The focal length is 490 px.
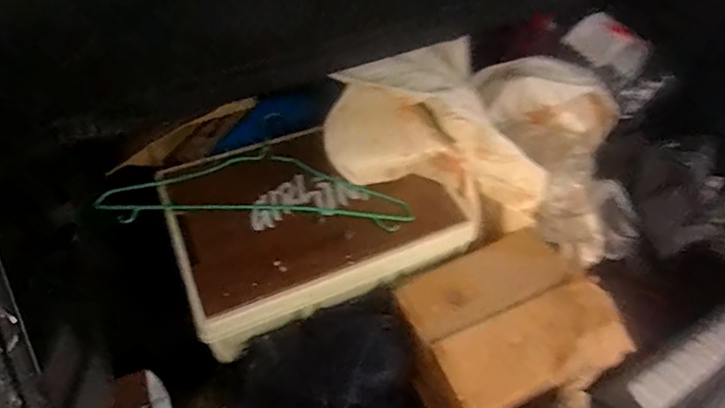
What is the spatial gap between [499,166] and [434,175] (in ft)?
0.335

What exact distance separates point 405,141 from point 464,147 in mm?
106

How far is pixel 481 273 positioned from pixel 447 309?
3.25 inches

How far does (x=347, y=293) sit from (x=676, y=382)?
0.551m

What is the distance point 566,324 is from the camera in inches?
27.07

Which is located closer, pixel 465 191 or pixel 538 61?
pixel 465 191

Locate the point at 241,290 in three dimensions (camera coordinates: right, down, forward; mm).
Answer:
(-158, 113, 637)

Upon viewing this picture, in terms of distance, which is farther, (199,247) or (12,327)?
(199,247)

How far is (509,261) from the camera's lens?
745mm

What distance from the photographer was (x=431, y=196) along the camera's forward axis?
2.388 ft

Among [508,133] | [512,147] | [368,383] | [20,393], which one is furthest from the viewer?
[508,133]

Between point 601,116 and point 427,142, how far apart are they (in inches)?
14.55

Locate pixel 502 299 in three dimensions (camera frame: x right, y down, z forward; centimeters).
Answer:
(20.3, 13.8, 70.8)

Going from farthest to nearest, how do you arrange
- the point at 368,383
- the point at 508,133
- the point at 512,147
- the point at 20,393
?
1. the point at 508,133
2. the point at 512,147
3. the point at 368,383
4. the point at 20,393

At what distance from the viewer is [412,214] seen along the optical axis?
0.726 meters

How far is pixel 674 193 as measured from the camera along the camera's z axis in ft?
2.972

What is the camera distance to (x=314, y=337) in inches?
27.49

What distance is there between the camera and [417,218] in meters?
0.717

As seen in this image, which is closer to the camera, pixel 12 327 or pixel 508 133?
pixel 12 327

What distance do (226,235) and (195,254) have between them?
1.96 inches

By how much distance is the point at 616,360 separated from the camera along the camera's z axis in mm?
691

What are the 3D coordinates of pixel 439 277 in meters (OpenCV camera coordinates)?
(0.116, 0.110, 0.731)

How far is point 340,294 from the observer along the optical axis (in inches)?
27.37
